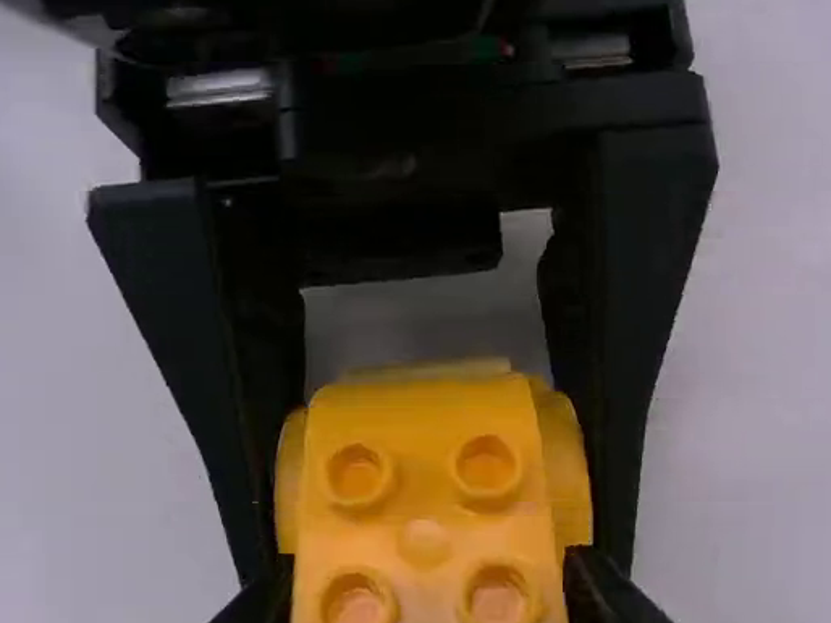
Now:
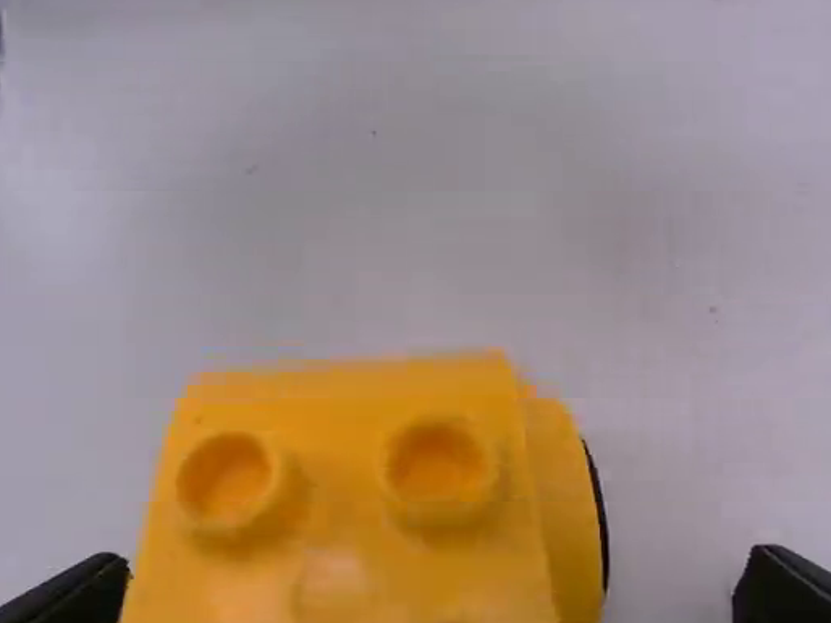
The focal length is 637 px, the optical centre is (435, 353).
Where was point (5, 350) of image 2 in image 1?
[94, 332]
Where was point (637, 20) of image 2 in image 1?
hidden
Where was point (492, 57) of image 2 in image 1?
hidden
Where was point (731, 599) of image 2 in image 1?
moved
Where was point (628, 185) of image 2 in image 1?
hidden
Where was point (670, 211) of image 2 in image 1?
hidden
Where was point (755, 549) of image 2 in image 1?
on the gripper
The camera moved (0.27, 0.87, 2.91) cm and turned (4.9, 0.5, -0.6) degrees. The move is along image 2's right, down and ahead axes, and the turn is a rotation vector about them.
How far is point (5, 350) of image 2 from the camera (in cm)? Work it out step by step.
Match in image 1: (94, 332)
Lens distortion: small
Without the rotation = (94, 332) rotated by (-4.9, -0.5, 0.6) degrees = (87, 383)
Disparity in x = 87 - 5 = 82 px
Pixels from centre = 87 - 435 = -348 px
Depth = (focal length * move right - pixels from centre * move ahead) / disparity = (637 * 0.27 - (-348) * 2.91) / 82 = (171.99 - (-1012.68)) / 82 = 1184.67 / 82 = 14.4 cm
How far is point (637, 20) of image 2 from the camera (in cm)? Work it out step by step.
Match in image 1: hidden, so can't triangulate
Estimated depth ≈ 22.5 cm
